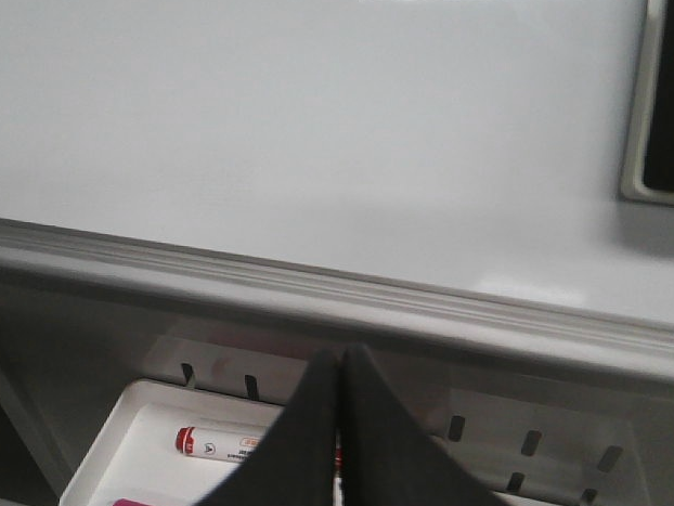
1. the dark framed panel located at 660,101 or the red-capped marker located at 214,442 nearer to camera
The dark framed panel.
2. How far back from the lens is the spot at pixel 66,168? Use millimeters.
Around 213mm.
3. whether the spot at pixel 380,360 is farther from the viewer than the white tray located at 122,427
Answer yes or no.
No.
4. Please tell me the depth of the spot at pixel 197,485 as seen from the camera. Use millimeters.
Around 299mm.
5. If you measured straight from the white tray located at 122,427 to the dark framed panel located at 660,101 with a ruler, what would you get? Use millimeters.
Around 305mm.
